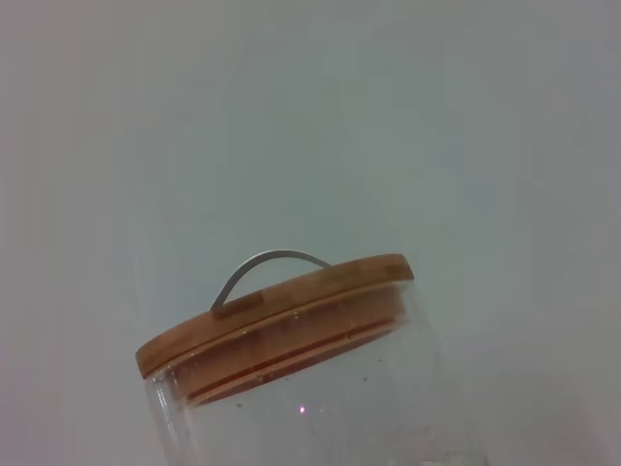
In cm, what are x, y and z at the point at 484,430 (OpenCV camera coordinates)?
(10.3, 11.7, 39.3)

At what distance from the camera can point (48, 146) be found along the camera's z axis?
1.320ft

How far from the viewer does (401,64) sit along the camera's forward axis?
41.2 cm

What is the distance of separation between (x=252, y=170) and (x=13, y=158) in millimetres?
139

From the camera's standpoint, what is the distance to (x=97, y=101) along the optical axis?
0.406m

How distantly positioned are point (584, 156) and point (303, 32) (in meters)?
0.189

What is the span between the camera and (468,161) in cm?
40.6

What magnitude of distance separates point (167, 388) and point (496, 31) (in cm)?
28.8

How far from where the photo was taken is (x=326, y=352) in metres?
0.301

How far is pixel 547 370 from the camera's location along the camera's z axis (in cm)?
39.5

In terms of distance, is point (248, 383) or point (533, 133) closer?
point (248, 383)

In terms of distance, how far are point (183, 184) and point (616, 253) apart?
0.264 m

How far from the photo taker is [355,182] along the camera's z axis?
1.321ft

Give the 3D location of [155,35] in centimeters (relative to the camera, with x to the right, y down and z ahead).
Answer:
(-9.4, -12.0, 41.1)

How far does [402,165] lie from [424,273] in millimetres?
67

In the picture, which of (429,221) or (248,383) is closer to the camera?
(248,383)

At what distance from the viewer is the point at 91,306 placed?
1.286ft

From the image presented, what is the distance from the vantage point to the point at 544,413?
39.3cm

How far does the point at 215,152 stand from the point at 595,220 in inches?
9.20

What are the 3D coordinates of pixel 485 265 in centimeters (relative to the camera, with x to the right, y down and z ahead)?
(10.6, 2.0, 40.0)
